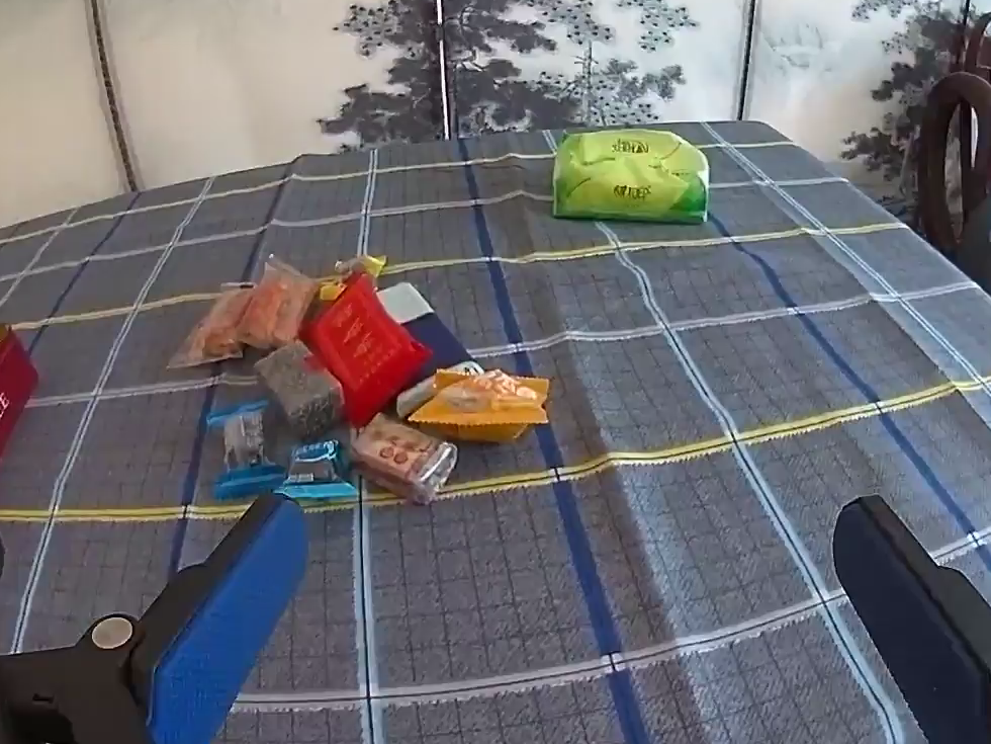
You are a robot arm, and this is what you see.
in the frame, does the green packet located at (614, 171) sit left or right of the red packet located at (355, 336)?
Right.
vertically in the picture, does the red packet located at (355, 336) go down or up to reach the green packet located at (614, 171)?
Up.
